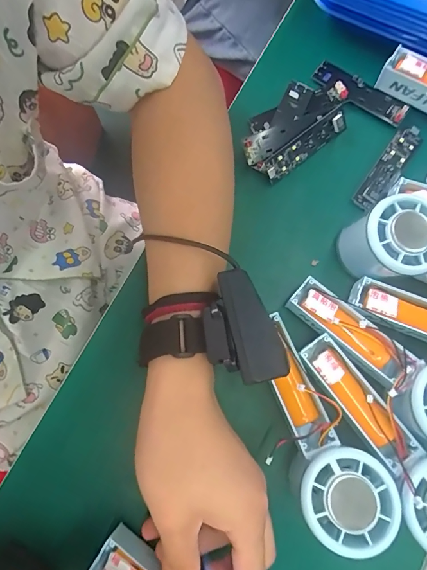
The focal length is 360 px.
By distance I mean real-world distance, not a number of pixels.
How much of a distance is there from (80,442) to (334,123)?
1.175 ft

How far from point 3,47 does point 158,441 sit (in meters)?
0.261

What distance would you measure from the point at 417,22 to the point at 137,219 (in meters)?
0.348

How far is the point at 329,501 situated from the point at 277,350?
0.308 ft

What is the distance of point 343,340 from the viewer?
0.271 m

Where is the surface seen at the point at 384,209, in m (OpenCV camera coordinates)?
(0.120, -0.053, 0.260)

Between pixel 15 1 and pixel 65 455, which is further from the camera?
pixel 65 455

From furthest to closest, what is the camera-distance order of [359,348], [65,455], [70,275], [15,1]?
[70,275] > [65,455] > [359,348] > [15,1]

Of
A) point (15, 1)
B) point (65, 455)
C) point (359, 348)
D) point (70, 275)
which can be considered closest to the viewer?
point (15, 1)

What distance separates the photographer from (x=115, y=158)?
3.816 feet

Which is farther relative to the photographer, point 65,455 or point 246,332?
point 65,455

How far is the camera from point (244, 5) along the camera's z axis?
0.542 m

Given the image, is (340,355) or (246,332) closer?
(246,332)

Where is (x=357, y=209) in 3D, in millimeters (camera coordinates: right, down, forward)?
(123, -65, 316)

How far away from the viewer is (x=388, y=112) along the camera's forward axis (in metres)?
0.328

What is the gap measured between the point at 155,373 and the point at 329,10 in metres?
0.346

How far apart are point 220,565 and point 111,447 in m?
0.125

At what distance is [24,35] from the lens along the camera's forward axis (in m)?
0.209

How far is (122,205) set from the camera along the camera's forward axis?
0.497 metres

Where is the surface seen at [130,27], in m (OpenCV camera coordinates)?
(-0.052, -0.159, 0.216)

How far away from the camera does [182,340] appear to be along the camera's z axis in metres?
0.231

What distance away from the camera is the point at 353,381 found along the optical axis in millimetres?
266

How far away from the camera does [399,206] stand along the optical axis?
0.258m
